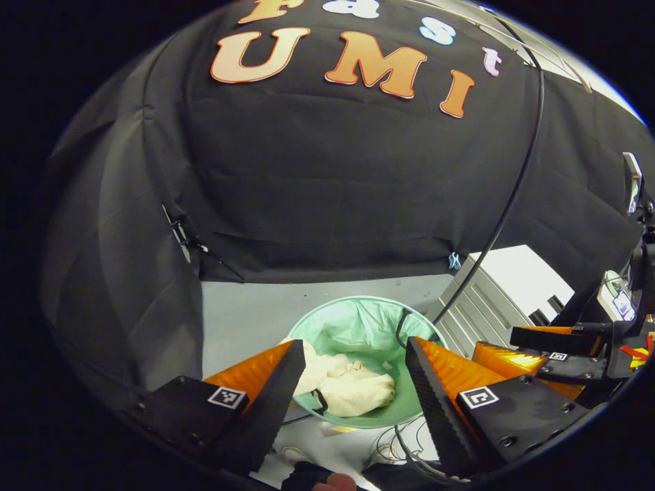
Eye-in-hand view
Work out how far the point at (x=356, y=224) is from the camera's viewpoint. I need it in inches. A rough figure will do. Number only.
37
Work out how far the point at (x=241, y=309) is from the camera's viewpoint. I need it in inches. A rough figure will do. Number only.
37
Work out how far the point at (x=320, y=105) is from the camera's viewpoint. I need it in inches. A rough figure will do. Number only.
23
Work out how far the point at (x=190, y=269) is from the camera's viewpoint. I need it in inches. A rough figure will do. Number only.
31
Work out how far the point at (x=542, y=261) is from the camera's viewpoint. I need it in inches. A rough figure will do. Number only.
26
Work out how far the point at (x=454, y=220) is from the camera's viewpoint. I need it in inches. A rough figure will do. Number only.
37
